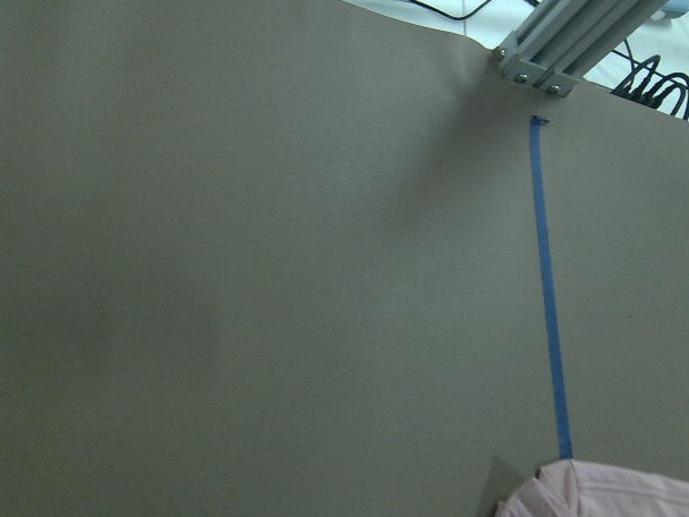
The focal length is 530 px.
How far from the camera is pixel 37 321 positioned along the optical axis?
25.6 cm

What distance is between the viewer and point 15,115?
0.29 metres

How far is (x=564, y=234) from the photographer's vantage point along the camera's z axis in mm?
395

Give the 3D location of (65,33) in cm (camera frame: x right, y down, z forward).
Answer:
(-16.6, -13.4, 31.4)

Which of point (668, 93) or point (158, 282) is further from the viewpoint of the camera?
point (668, 93)

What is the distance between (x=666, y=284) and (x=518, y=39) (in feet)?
0.74

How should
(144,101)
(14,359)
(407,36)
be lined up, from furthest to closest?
(407,36) → (144,101) → (14,359)

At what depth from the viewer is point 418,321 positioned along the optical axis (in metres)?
0.33

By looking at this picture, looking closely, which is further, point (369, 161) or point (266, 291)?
point (369, 161)

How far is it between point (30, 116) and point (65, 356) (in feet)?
0.45

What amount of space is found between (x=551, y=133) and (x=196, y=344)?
32.6cm

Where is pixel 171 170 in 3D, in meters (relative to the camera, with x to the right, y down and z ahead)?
(-0.100, -0.051, 0.307)

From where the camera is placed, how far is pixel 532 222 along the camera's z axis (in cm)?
38.8

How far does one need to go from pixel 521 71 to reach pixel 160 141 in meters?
0.28

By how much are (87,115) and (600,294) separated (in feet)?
1.19

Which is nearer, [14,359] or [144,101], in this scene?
[14,359]

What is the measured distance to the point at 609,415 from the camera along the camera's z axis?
0.35 m

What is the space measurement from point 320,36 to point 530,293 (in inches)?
9.31

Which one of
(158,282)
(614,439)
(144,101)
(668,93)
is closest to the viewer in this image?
(158,282)

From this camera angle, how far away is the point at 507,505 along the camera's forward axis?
30.4 centimetres

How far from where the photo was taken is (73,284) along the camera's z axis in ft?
0.88

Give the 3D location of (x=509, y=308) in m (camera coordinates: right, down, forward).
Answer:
(0.111, 0.034, 0.353)

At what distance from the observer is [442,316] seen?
1.093 ft
